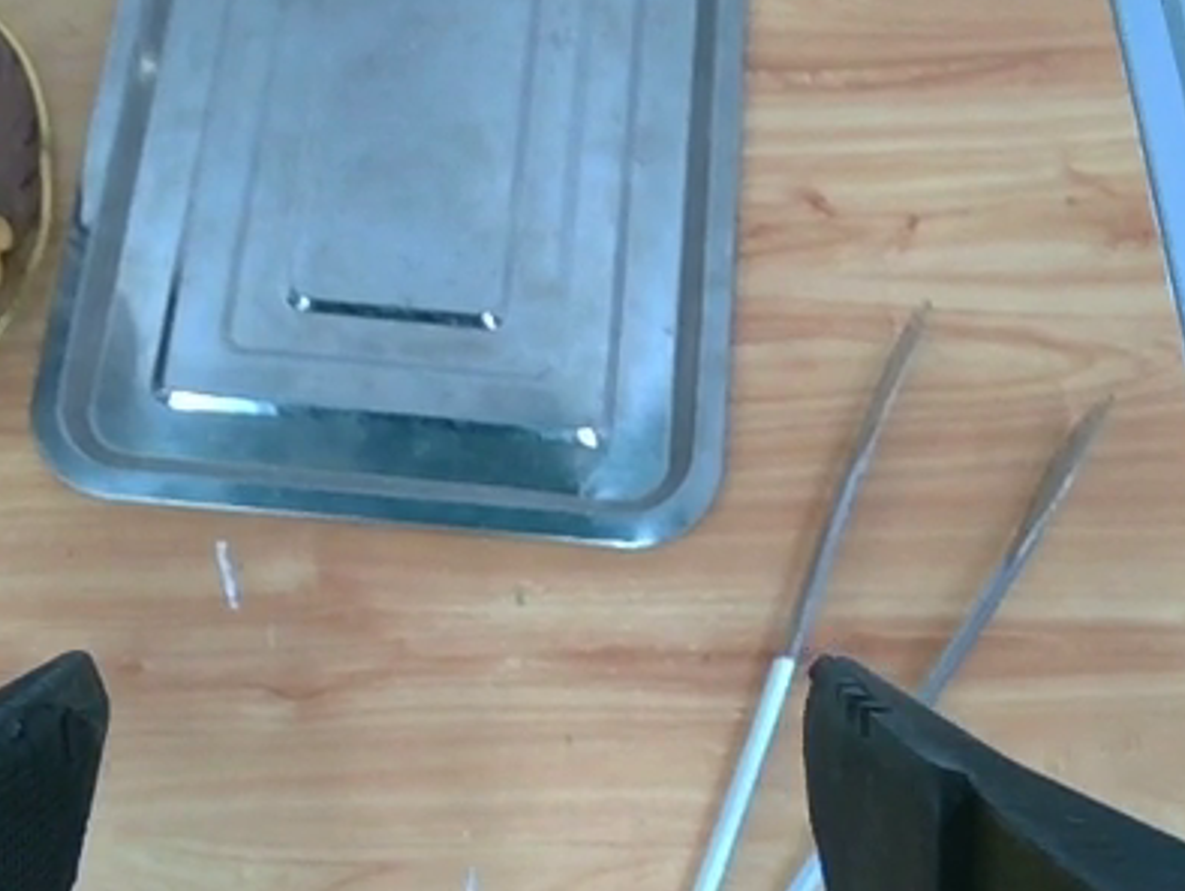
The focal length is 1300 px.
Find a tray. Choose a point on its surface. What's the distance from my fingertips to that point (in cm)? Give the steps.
Where the fingertips would meet: at (456, 693), depth ≈ 14.9 cm
Tray: at (392, 311), depth ≈ 50.7 cm
Ahead = object depth − fingertip depth = 50.7 − 14.9 = 35.8 cm
Right of the fingertips ≈ -3.9 cm
Down from the fingertips ≈ -10.2 cm
Total distance = √(ahead² + right² + down²) = √(35.8² + (-3.9)² + (-10.2)²) = 37.4 cm
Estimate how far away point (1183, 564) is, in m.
0.483
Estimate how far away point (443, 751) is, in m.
0.459
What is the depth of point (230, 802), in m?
0.452
